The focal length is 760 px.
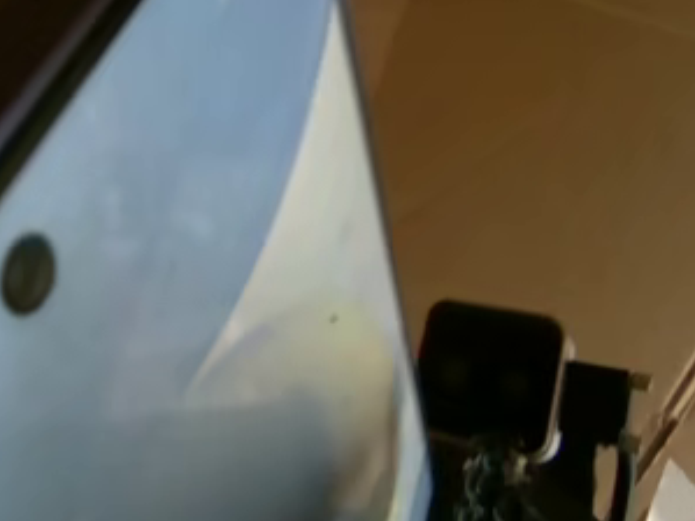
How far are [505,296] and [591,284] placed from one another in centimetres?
9.3

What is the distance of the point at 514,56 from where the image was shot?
82.0 centimetres

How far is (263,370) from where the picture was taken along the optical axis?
0.080m

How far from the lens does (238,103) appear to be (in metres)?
0.065

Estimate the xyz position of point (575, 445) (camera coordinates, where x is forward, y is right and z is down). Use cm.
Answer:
(23.1, 6.4, 5.3)

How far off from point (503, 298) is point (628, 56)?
29.5 centimetres

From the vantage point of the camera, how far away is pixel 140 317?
6.1cm

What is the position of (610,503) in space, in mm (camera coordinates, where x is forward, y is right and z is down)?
(243, 78, 73)

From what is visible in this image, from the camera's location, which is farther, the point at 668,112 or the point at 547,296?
the point at 547,296

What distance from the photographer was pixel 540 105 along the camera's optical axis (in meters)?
0.829

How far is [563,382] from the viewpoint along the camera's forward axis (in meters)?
0.233

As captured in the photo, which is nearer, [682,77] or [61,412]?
[61,412]

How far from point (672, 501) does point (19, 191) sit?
1019mm

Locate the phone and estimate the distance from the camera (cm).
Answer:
(131, 336), 6.1 cm

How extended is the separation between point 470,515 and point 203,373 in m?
0.034

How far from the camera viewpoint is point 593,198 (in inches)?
33.37

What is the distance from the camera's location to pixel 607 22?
787 millimetres

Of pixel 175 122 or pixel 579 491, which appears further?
pixel 579 491
